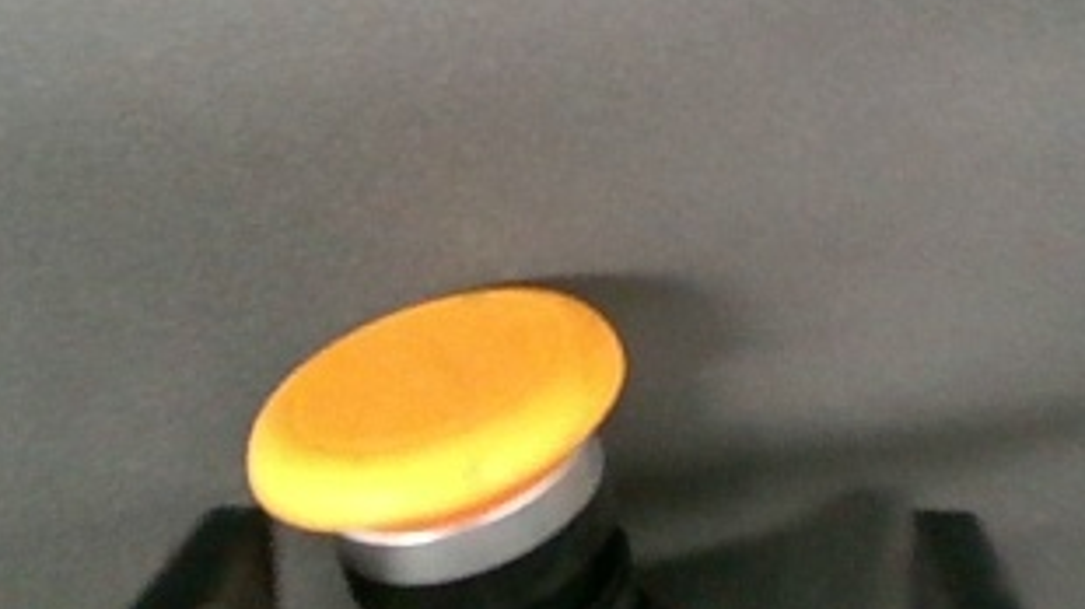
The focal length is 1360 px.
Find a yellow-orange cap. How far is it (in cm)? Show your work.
Position in the image: (446, 404)
Opposite edges: (253, 482), (616, 343)
Size in pixels = √((616 - 253)² + (482 - 343)²) = 389 px
Real size ≈ 4.0 cm
Distance from the camera = focal length · real size / size in pixels = 1360 · 4.0 / 389 = 14.0 cm
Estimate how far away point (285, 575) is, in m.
0.167
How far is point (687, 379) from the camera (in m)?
0.159
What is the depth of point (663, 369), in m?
0.159
